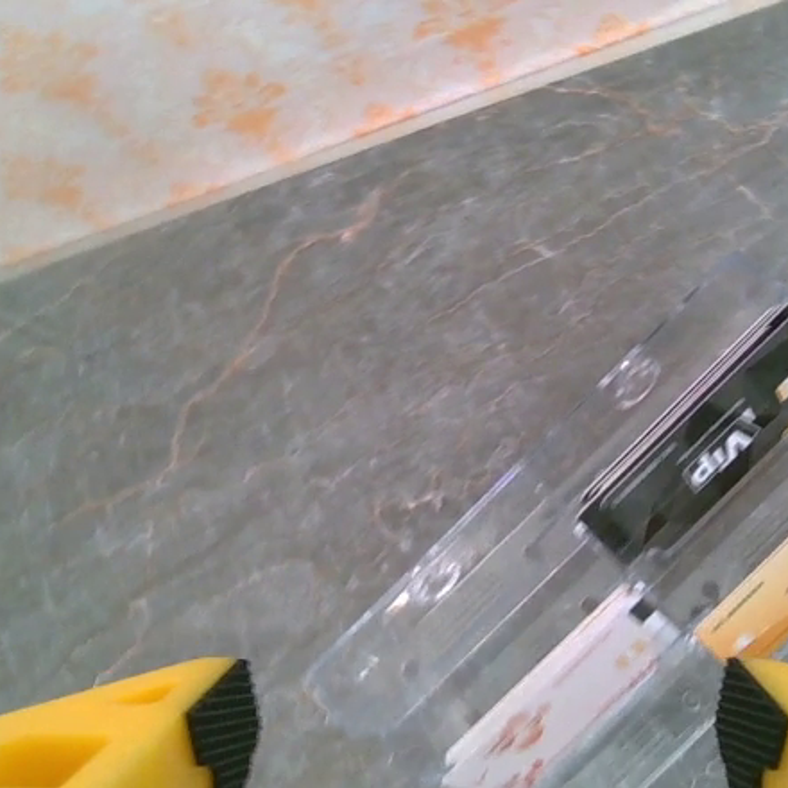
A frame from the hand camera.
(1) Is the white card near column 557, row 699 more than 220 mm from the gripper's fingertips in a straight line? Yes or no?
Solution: no
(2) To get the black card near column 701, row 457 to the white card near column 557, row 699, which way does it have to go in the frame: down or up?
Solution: down
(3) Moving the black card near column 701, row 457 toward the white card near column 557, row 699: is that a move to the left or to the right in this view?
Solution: left
